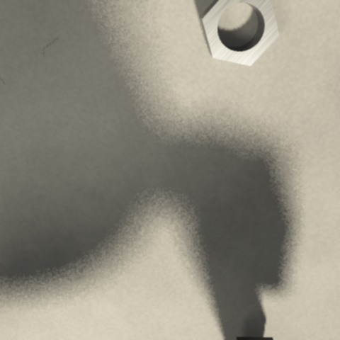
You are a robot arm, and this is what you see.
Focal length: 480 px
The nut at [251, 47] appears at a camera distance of 9.1 centimeters.
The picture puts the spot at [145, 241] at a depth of 11.3 centimeters.
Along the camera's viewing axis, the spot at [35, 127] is 10.3 centimeters out.
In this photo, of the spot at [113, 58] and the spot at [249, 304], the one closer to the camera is the spot at [113, 58].
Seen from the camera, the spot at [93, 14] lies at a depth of 9.4 centimeters.
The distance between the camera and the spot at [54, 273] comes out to 11.6 centimeters.
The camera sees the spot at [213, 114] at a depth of 10.2 centimeters.
